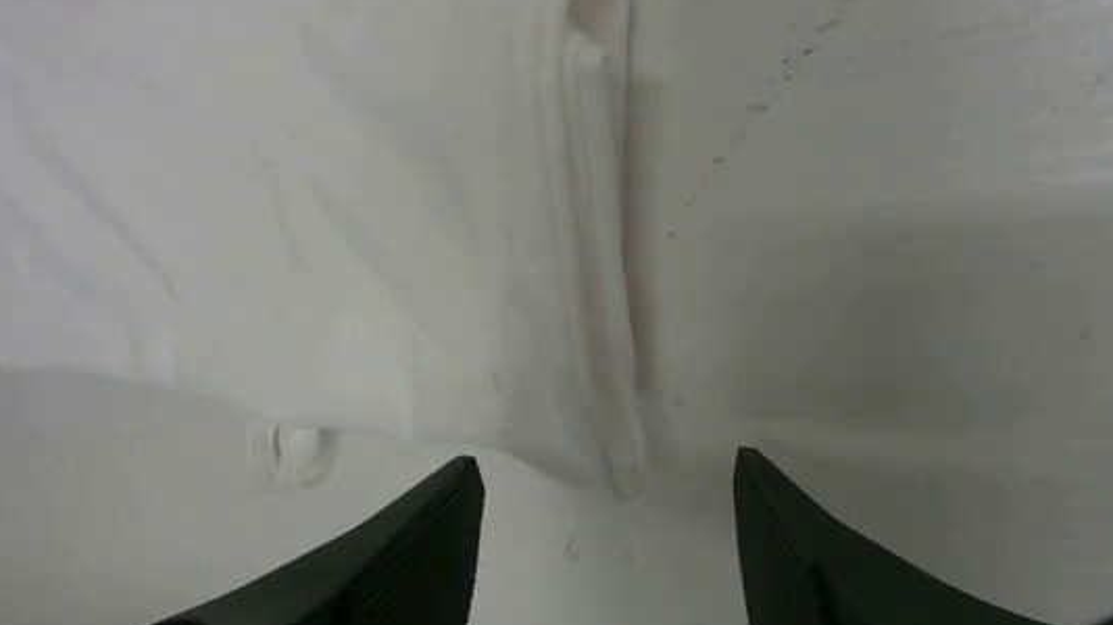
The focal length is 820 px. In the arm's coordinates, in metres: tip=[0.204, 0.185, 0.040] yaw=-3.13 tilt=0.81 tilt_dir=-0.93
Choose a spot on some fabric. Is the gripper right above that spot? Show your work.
Fabric: at (242, 153)
Spot straight below the gripper: (672, 431)
Offset right in the picture ≈ -0.124 m
Offset up in the picture ≈ 0.057 m
Picture right, in the arm's axes = (cos(yaw), sin(yaw)) = (cos(-3.13), sin(-3.13)) = (-1.000, -0.012)
Picture up, in the arm's axes = (-sin(yaw), cos(yaw)) = (0.012, -1.000)
Move = offset right × picture right + offset up × picture up = -0.124 × (-1.000, -0.012) + 0.057 × (0.012, -1.000) = (0.125, -0.056) m
Goal = tip + move = (0.204, 0.185) + (0.125, -0.056) = (0.329, 0.129) m
Length of the move = √(0.125² + (-0.056)²) = 0.137 m
Lined up (within 0.02 m)? 0.137 ≥ 0.02, so no
